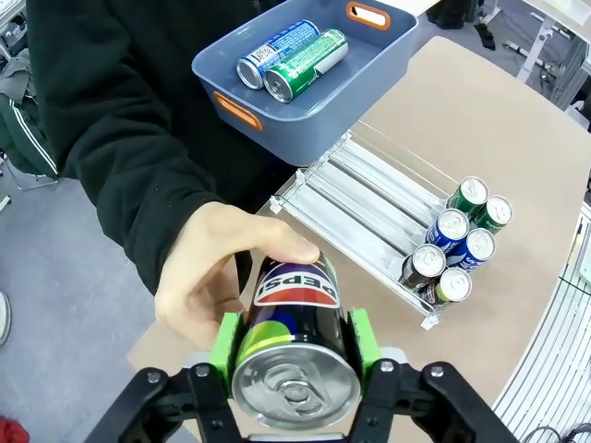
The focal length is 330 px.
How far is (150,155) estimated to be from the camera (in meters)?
0.302

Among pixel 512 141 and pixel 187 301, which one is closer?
pixel 187 301

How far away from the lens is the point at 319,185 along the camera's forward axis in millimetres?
665

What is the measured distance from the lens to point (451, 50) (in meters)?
0.812

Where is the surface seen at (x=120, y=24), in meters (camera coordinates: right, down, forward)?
(-0.231, -0.260, 0.334)

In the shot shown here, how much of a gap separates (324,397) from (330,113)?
0.965 feet

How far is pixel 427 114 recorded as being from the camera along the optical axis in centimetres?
72.3

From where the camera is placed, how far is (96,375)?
4.441ft

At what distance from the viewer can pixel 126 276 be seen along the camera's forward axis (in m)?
1.564

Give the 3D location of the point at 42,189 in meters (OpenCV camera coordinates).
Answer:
(-1.808, -0.239, 1.854)

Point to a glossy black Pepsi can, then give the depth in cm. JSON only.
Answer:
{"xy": [295, 293], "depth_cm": 13.8}

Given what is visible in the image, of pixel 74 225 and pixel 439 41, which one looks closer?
pixel 439 41

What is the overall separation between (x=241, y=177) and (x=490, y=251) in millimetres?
450

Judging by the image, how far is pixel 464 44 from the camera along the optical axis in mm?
2090

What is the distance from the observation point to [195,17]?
0.396 metres

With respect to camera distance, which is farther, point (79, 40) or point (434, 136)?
point (434, 136)

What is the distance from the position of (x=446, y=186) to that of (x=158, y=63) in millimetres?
583

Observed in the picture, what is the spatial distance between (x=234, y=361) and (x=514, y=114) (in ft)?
2.983
